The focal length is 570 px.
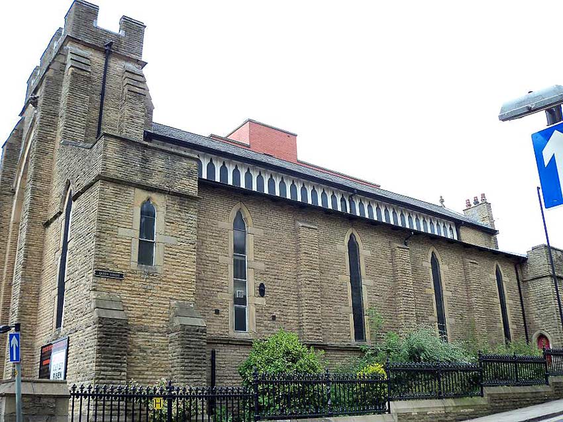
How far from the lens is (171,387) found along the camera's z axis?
12.8 m

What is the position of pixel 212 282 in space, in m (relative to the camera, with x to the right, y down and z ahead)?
(-2.26, 2.35, 18.92)

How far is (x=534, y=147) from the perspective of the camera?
657 cm

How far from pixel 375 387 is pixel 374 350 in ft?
19.8

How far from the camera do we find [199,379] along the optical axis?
619 inches

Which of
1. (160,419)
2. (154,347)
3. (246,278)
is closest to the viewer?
(160,419)

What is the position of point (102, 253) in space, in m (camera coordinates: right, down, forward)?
(-4.92, 1.16, 15.77)

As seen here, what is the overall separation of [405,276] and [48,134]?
15395 millimetres

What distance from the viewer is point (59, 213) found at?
19.1 m

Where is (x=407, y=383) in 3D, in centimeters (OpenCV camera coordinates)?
(363, 499, 1653)

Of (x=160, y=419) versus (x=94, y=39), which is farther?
(x=94, y=39)

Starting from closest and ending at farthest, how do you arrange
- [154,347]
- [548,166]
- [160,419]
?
[548,166], [160,419], [154,347]

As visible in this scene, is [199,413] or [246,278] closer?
[199,413]

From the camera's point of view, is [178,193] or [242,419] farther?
[178,193]

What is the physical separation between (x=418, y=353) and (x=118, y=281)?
1125 cm

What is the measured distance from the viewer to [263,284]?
20.3 meters

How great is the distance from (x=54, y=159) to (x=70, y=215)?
368 centimetres

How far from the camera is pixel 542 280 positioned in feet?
102

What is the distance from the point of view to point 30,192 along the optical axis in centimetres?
2038

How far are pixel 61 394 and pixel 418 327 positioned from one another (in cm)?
1667

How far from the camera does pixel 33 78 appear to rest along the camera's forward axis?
24.8 metres

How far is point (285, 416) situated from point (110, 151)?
29.1ft

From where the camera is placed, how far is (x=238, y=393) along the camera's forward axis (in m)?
13.7
